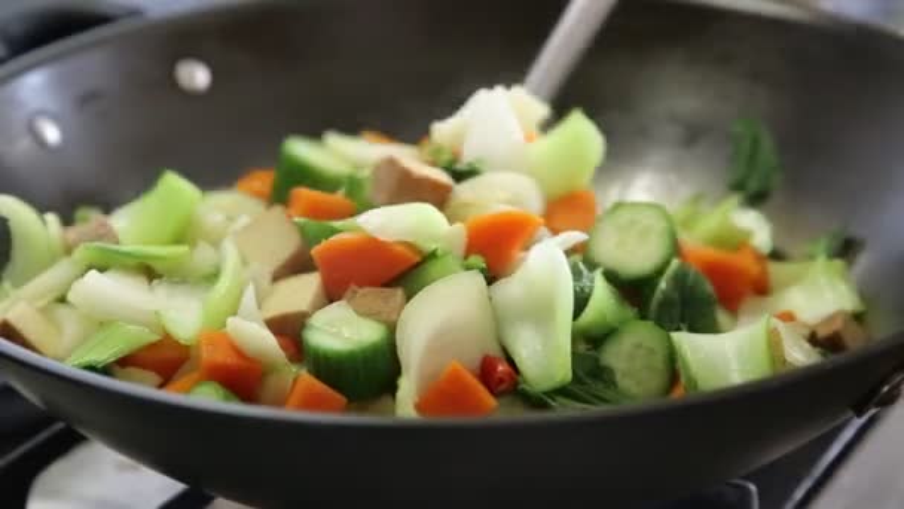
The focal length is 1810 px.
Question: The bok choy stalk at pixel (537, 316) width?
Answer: Probably around 1.0 inches.

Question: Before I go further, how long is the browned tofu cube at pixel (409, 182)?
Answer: Around 1.2 inches, longest side.

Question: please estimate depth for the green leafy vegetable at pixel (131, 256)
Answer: 26.1 inches from the camera.

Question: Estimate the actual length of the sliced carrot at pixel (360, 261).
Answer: It comes to about 1.4 inches.

